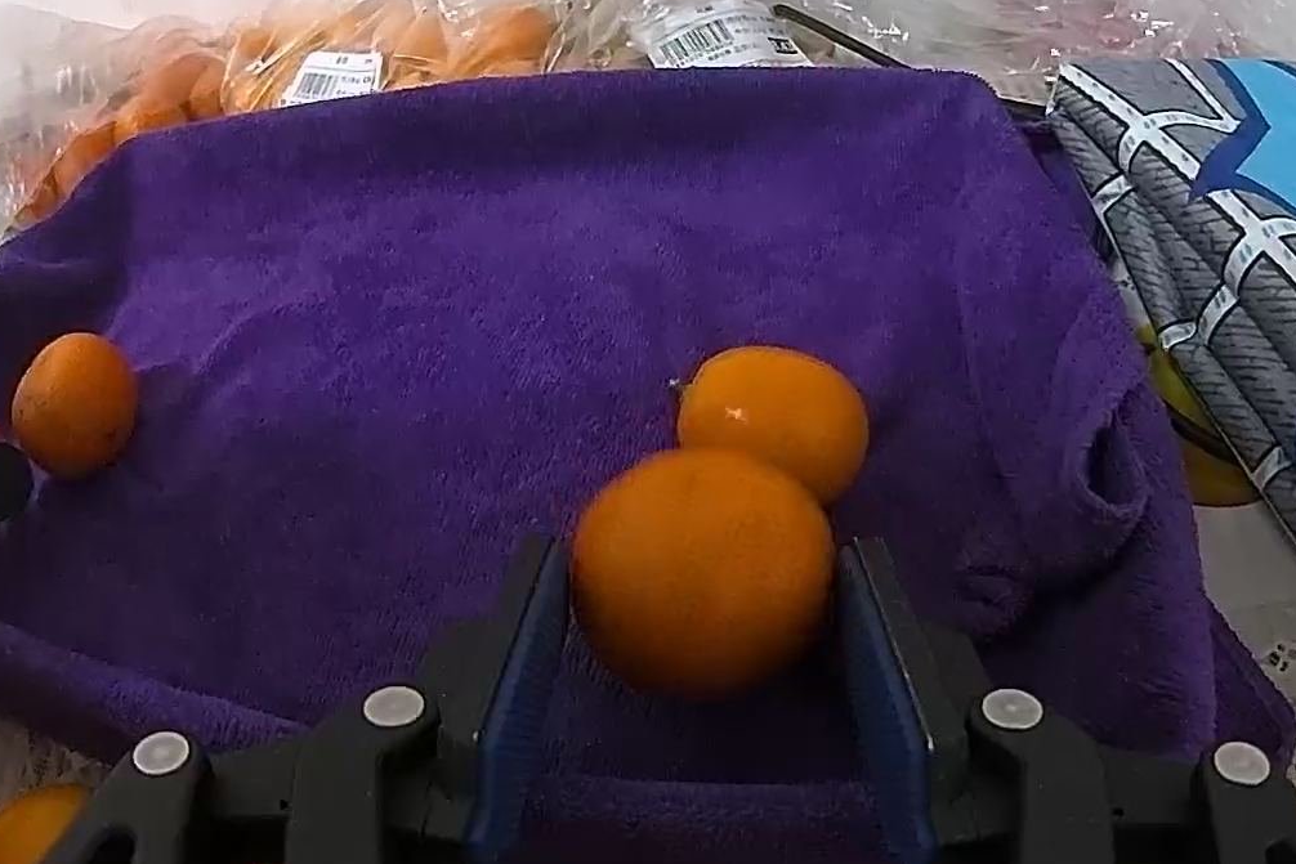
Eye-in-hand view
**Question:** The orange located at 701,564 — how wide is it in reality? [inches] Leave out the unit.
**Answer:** 1.5

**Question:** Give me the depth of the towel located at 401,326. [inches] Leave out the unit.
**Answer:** 8.1

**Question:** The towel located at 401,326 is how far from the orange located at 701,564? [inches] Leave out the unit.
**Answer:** 5.3

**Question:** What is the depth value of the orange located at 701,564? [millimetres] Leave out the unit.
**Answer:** 106

